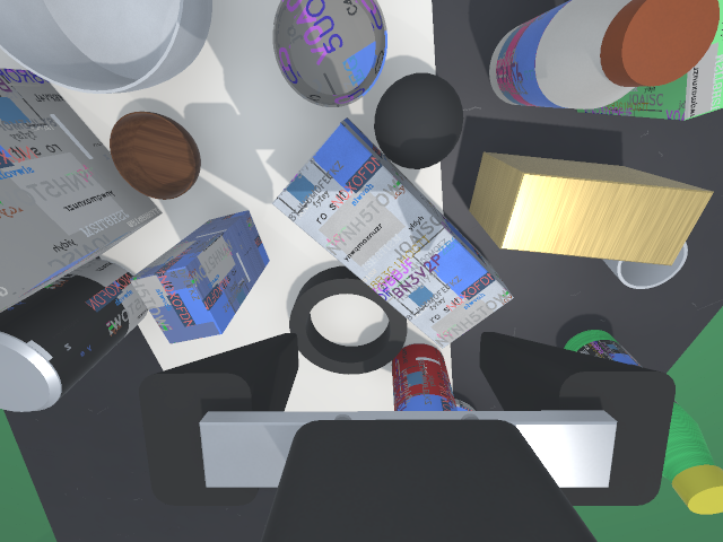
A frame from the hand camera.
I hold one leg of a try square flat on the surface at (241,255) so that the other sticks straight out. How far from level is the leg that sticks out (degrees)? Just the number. 0
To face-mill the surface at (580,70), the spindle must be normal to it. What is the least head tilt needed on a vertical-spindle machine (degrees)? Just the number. 67
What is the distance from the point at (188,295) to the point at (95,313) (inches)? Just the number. 5.1
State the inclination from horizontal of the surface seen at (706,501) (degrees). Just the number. 0
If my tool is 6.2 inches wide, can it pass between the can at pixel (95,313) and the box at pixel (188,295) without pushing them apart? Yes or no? No
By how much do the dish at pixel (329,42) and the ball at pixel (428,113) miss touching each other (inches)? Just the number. 0.4
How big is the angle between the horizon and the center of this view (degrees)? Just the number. 63
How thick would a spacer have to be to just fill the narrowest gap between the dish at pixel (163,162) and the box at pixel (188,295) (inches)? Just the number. 1.1
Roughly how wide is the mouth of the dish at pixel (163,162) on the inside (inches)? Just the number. 2.3
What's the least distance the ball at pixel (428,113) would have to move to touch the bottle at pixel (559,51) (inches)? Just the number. 1.1
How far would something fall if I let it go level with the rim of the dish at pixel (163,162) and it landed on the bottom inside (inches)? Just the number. 0.7
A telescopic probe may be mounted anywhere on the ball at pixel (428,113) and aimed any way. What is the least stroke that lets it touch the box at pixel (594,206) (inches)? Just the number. 1.1
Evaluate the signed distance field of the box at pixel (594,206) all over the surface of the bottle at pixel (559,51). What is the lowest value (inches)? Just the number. 1.3
